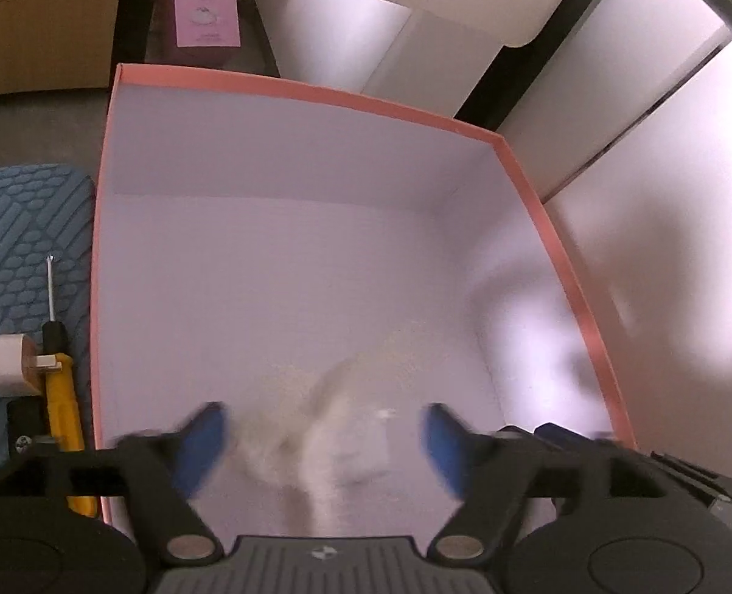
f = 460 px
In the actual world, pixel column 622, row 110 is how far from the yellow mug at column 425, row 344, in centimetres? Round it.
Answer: Not in frame.
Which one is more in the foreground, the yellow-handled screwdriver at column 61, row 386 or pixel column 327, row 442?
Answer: yellow-handled screwdriver at column 61, row 386
